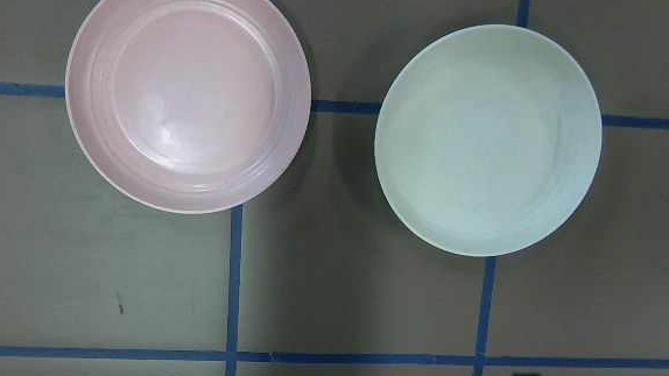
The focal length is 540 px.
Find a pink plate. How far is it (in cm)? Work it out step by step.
Position in the image: (188, 89)
Edge pixels: (65, 90), (309, 90)
Apparent size = 309 - 65 = 244 px
Real size ≈ 20.4 cm
Depth = focal length × real size / apparent size = 540 × 20.4 / 244 = 45.1 cm
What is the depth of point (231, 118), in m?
0.477
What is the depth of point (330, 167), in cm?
49.3
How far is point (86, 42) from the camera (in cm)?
44.6
